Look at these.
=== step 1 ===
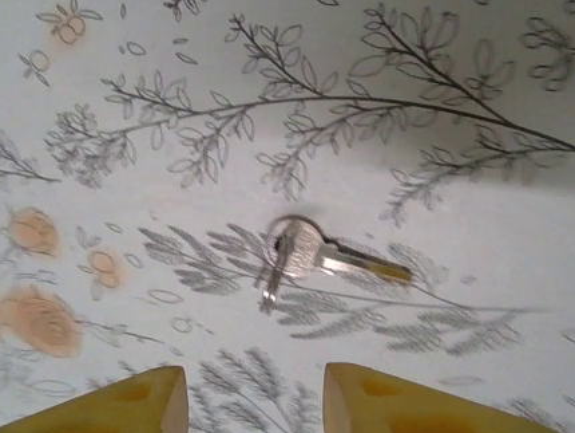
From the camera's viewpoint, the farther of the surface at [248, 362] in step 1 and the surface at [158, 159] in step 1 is the surface at [248, 362] in step 1.
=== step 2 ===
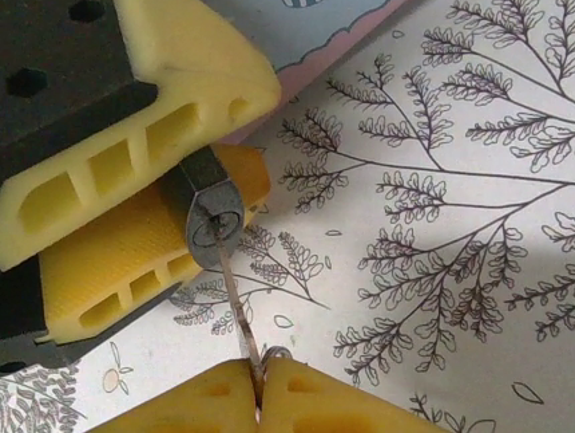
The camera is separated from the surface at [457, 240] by 120mm.
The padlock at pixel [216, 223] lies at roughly 107mm from the camera.
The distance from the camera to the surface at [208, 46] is 92mm.
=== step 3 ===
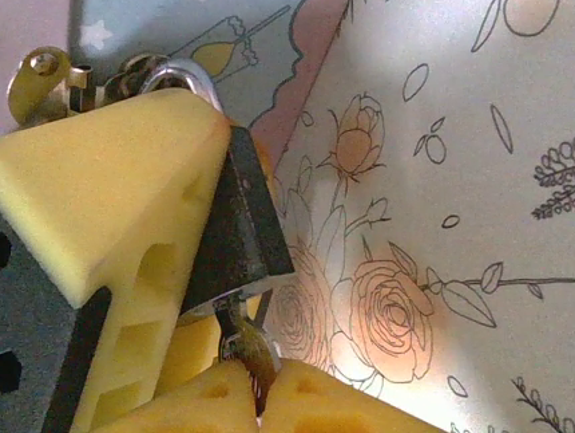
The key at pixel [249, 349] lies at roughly 90mm from the camera.
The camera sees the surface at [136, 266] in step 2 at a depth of 106mm.
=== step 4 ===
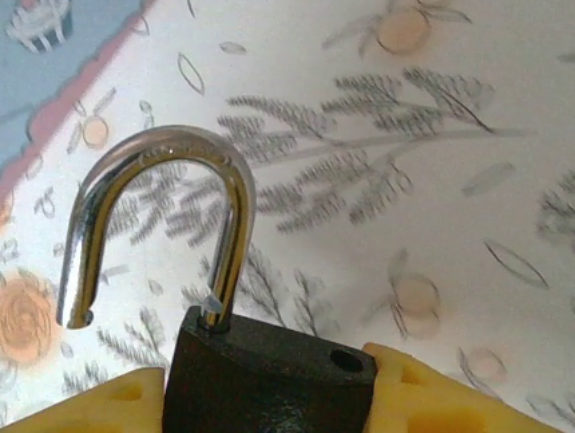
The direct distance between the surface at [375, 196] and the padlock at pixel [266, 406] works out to 60mm.
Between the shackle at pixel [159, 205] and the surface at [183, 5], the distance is 55mm.
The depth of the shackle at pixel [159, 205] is 143mm.
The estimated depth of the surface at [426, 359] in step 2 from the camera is 116mm.
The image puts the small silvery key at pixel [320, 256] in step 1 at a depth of 145mm.
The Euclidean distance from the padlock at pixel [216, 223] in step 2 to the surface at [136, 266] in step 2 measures 18mm.
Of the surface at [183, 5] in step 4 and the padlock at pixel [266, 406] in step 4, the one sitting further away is the surface at [183, 5] in step 4.
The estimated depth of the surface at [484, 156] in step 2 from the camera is 123mm.
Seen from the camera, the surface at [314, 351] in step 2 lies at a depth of 134mm.
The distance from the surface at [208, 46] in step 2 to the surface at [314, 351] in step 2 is 80mm.
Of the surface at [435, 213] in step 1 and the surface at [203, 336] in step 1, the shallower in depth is the surface at [435, 213] in step 1.
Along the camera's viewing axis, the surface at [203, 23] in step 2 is 96mm out.
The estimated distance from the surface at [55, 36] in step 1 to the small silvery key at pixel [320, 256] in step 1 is 93mm.
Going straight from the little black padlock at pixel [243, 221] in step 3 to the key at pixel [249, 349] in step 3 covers 22mm.
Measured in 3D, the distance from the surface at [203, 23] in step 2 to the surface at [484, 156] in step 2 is 70mm.
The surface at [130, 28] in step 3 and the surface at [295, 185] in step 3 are 62mm apart.
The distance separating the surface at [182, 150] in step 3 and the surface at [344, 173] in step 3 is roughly 51mm.
